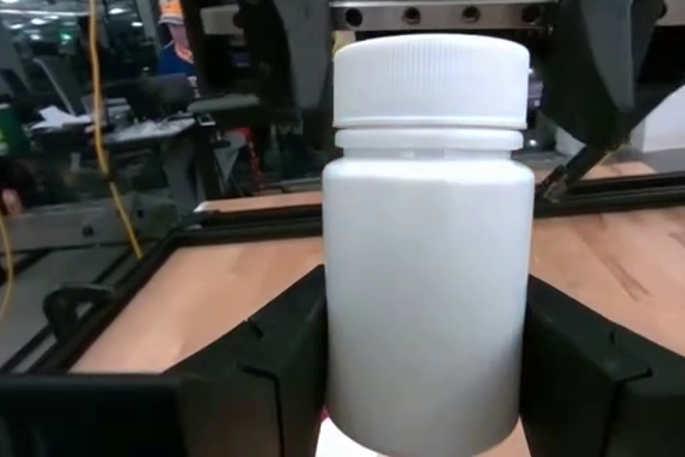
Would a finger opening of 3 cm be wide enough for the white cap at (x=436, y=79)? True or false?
true
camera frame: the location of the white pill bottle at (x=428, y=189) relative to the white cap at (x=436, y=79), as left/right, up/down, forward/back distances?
left by 0.2 cm, down by 1.8 cm, back by 0.1 cm
